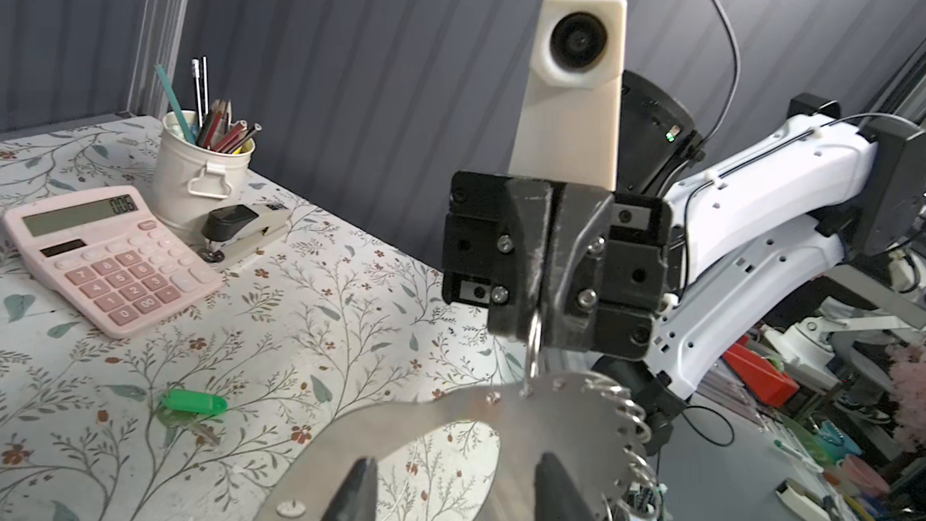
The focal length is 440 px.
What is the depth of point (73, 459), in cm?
29.0
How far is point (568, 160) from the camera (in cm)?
20.8
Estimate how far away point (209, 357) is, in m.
0.400
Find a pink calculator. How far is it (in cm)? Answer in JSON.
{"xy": [90, 238], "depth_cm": 41.2}
